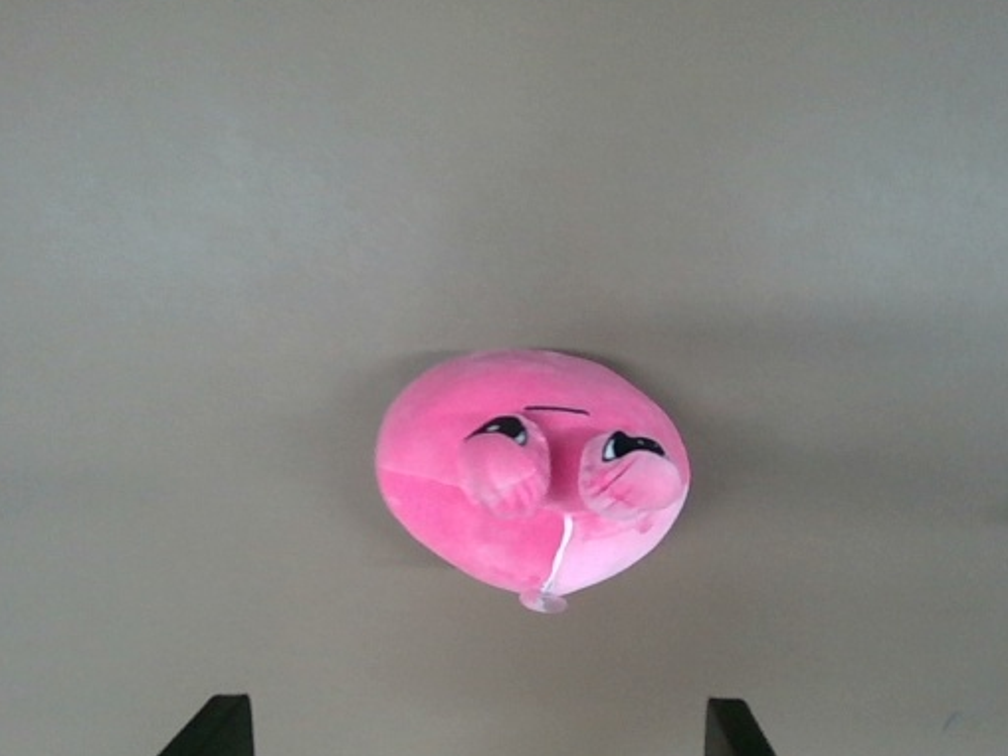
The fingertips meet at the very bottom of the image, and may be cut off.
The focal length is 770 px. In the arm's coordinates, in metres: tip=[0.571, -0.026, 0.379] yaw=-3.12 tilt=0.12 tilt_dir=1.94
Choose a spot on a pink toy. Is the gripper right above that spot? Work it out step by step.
Pink toy: at (527, 464)
Going straight down, the gripper lands at: (487, 504)
Error right in the image ≈ 0.019 m
Error up in the image ≈ 0.019 m
Image right, in the arm's axes = (cos(yaw), sin(yaw)) = (cos(-3.12), sin(-3.12)) = (-1.000, -0.022)
Image up, in the arm's axes = (-sin(yaw), cos(yaw)) = (0.022, -1.000)
Move = error right × image right + error up × image up = 0.019 × (-1.000, -0.022) + 0.019 × (0.022, -1.000) = (-0.019, -0.019) m
New position = tip + move = (0.571, -0.026) + (-0.019, -0.019) = (0.552, -0.045) m
Distance to move = √((-0.019)² + (-0.019)²) = 0.027 m
Lined up (within 0.02 m)? 0.027 ≥ 0.02, so no
